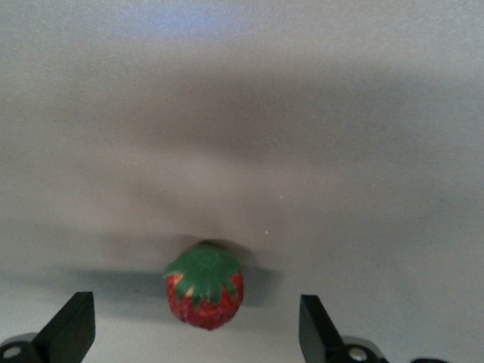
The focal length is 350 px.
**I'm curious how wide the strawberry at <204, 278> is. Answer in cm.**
3.1

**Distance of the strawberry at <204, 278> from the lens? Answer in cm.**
13.4

